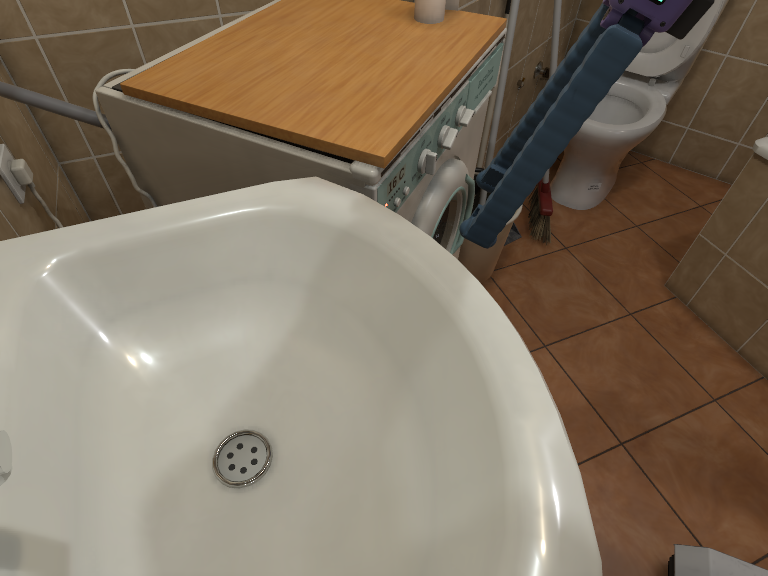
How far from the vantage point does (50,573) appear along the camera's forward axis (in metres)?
0.356

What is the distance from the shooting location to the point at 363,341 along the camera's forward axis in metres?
0.542

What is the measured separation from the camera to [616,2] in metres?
0.397

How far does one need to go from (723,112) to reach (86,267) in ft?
7.615

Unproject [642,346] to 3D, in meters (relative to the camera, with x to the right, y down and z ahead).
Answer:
(0.804, 0.182, 1.493)

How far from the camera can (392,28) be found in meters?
0.916

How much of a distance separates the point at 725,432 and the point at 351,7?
4.681 ft

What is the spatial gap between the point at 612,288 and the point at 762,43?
1075 mm

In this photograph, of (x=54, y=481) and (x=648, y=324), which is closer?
(x=54, y=481)

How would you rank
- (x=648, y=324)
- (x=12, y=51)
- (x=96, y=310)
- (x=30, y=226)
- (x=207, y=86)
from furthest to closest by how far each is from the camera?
(x=648, y=324)
(x=12, y=51)
(x=30, y=226)
(x=207, y=86)
(x=96, y=310)

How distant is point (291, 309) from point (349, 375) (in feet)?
0.369

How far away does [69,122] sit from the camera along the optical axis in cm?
119.9

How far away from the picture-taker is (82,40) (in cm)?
109.3

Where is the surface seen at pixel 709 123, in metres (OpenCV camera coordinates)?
(1.354, -0.684, 1.997)

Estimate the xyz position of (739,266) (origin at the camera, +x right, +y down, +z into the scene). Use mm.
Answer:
(1038, -63, 1402)

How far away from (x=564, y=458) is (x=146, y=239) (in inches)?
18.73

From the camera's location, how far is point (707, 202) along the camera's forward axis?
199.6cm

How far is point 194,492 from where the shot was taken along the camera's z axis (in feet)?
1.500

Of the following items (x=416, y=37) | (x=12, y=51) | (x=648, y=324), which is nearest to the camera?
(x=416, y=37)

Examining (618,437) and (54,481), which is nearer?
(54,481)

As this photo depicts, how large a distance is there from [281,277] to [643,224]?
175.2 cm

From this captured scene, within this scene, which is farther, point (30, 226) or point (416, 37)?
point (30, 226)

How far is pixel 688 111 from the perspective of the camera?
2016 mm
